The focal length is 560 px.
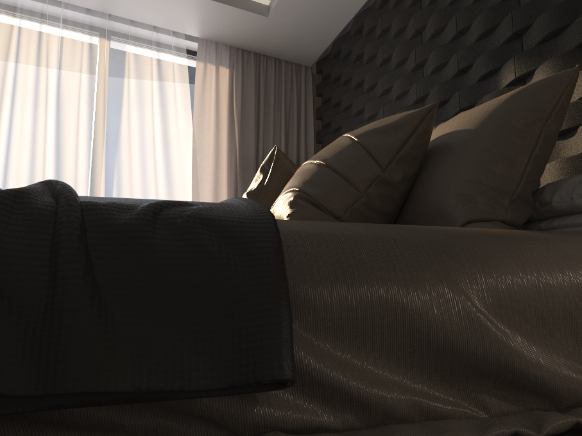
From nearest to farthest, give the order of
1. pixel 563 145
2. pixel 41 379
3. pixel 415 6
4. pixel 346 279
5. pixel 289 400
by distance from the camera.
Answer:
pixel 41 379 < pixel 289 400 < pixel 346 279 < pixel 563 145 < pixel 415 6

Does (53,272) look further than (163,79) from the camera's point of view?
No

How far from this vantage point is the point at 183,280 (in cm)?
68

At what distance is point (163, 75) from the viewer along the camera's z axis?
4224 mm

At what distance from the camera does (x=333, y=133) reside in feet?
14.0

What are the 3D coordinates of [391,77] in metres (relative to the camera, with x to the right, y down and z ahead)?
(0.61, -0.85, 3.37)

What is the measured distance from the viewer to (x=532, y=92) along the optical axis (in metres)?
1.45

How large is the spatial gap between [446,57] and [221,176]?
2.01 metres

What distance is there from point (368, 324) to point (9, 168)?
346 cm

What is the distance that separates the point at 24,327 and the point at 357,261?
0.41 metres

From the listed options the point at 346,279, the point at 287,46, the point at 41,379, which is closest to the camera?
the point at 41,379

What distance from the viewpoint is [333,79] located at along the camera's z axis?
14.0 feet

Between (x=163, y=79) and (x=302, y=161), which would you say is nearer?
(x=163, y=79)

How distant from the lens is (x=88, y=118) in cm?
399

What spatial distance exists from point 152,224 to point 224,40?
3927 mm

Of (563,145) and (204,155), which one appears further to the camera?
(204,155)

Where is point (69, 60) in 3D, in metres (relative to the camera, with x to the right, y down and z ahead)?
(-1.44, -1.04, 3.93)

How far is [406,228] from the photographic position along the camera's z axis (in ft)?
3.10

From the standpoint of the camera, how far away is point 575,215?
135 centimetres

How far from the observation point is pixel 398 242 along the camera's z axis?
0.85 metres

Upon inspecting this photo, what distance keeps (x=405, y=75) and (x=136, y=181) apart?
2002mm

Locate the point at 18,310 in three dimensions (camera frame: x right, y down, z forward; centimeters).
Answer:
(-28, 10, 62)

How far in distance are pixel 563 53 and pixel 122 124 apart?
9.69 ft
